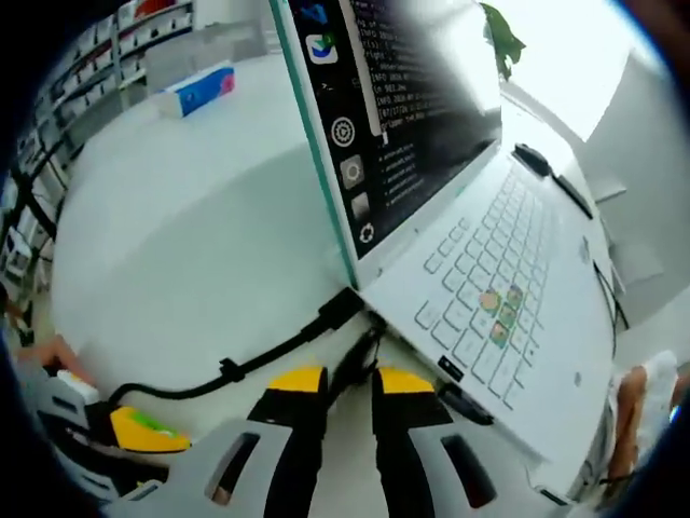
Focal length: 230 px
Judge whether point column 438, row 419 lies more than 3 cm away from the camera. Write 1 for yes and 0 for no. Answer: 1
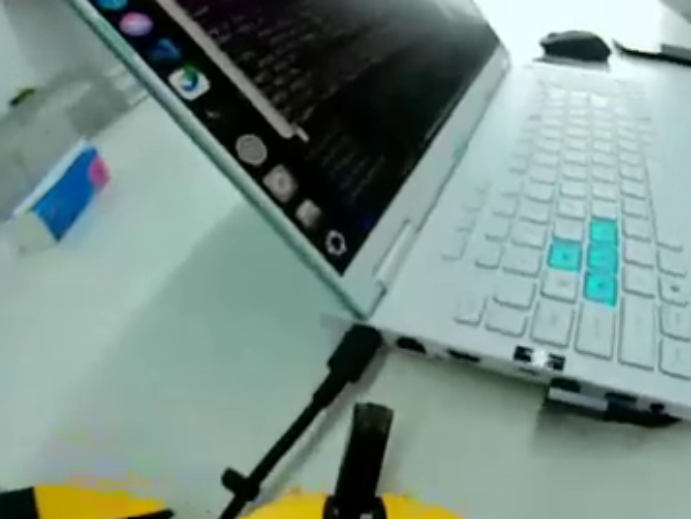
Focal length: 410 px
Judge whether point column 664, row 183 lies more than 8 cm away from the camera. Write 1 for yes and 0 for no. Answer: 1
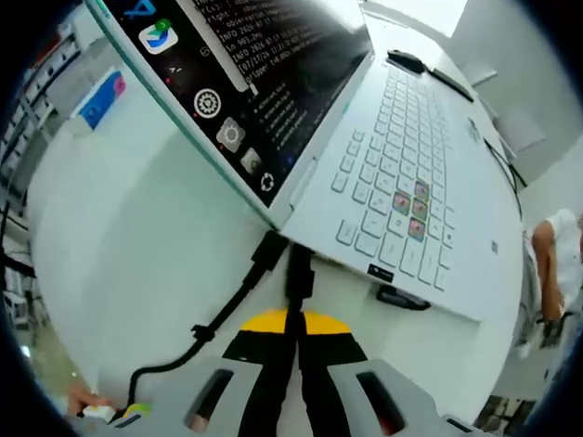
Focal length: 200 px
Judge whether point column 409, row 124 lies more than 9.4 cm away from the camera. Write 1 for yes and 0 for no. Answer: 1
